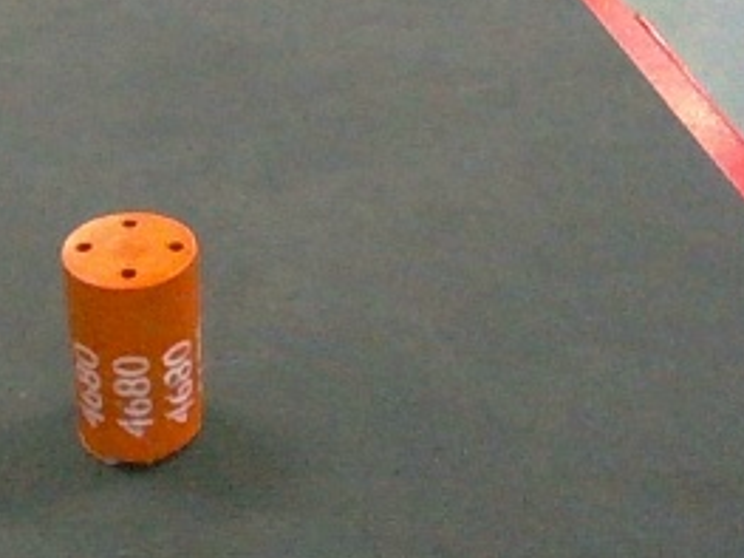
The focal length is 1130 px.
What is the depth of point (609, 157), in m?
0.61
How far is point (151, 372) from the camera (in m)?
0.37
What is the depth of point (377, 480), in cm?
38.8
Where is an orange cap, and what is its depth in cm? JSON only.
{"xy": [134, 338], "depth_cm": 36.6}
